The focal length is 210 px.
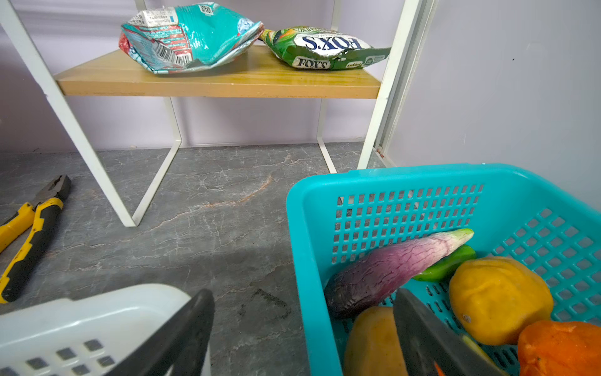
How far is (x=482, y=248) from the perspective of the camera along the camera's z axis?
249 millimetres

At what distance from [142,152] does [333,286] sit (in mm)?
398

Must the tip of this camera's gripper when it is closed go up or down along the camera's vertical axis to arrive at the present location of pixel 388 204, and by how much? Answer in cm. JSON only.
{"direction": "up", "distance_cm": 2.9}

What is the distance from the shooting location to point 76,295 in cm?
20.3

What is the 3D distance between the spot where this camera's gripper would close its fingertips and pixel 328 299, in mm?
107

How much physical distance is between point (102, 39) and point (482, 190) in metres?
0.556

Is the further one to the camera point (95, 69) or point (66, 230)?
point (66, 230)

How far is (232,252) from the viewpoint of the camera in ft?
0.806

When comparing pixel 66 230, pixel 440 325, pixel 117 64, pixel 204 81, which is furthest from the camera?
pixel 66 230

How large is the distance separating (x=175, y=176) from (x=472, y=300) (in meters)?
0.402

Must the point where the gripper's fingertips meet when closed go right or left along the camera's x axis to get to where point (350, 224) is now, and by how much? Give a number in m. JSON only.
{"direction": "right", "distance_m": 0.048}

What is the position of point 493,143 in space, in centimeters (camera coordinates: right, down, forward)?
(25.0, -4.6, 27.7)

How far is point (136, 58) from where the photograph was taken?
17.2 centimetres

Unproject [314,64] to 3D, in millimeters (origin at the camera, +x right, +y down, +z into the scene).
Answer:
(11, -114, 220)

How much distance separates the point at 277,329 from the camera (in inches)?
7.48

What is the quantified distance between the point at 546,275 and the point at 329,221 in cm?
21.2

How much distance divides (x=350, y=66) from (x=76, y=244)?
36.6cm

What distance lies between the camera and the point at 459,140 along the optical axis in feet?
1.060

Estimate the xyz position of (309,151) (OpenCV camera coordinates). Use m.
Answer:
(0.012, -0.056, 0.422)

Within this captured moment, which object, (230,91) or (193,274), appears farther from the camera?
(193,274)

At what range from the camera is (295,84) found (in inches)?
7.62

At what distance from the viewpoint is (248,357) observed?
0.174 meters

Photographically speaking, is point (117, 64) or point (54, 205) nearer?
point (117, 64)

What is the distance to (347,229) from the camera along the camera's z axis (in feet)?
0.677

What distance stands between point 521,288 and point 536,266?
0.058 metres

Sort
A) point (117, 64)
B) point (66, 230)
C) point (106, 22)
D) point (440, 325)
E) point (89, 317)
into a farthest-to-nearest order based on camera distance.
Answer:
point (106, 22) > point (66, 230) > point (117, 64) > point (89, 317) > point (440, 325)

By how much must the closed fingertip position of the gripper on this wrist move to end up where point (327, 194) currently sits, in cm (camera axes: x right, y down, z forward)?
(2.2, -3.9, 8.9)
